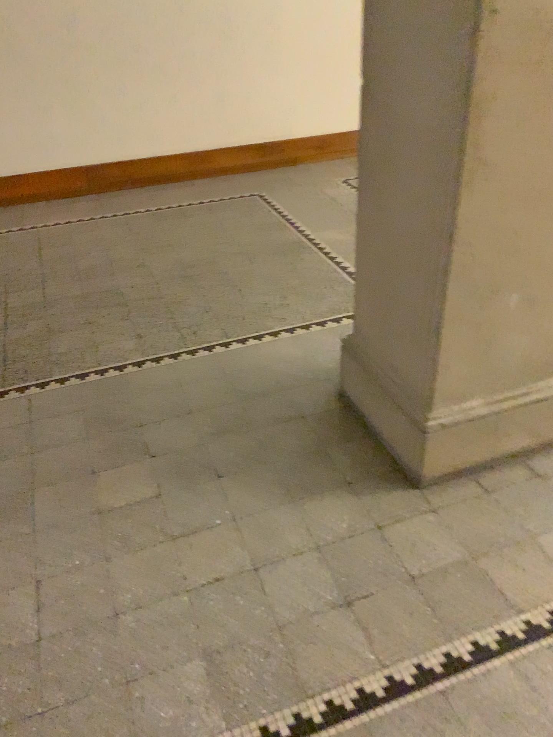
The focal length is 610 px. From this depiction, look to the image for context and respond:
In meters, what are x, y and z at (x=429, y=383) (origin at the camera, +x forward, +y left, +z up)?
(1.83, -0.46, -0.07)

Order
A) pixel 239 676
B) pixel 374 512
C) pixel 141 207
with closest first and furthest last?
pixel 239 676 < pixel 374 512 < pixel 141 207

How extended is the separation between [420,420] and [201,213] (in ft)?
9.64

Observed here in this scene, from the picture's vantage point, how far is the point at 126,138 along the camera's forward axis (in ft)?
15.9

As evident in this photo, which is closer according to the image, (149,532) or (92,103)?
(149,532)

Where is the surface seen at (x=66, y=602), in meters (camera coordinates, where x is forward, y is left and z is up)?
(1.69, 0.58, -0.67)

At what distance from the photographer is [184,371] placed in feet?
8.73

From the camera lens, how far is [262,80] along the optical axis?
4.98m

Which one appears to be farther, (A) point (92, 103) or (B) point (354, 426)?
(A) point (92, 103)

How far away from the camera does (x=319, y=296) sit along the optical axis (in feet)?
10.6

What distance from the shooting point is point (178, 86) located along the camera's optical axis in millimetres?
4766

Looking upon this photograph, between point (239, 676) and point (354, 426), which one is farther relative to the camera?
point (354, 426)

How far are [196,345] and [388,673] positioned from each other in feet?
5.64

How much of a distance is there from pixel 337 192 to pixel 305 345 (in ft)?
7.19

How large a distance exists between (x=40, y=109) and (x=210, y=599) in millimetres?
4118

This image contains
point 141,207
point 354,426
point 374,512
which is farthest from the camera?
point 141,207

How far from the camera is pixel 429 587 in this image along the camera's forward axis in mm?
1688

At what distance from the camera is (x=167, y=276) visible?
138 inches

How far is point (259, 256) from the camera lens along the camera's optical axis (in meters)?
3.71

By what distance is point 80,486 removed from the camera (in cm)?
208

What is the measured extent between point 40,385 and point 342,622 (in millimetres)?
1657

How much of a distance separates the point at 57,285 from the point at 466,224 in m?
2.60

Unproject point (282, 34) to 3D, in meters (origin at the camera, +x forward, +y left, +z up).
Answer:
(4.91, -0.06, 2.62)
